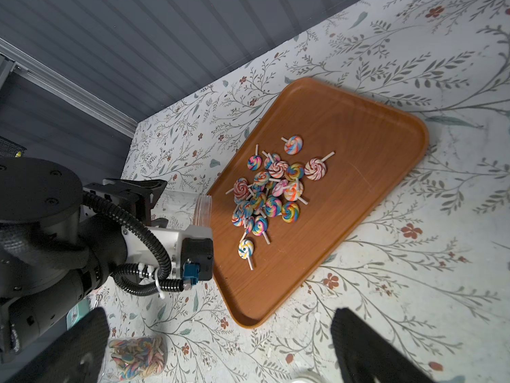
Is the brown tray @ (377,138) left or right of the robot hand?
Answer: right
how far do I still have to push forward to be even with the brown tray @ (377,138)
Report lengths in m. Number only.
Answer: 0.20
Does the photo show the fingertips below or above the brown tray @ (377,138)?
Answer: below
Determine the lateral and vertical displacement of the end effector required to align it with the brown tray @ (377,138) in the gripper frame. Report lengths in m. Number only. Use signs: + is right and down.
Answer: (0.18, -0.02)
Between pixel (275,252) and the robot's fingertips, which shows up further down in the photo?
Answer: the robot's fingertips
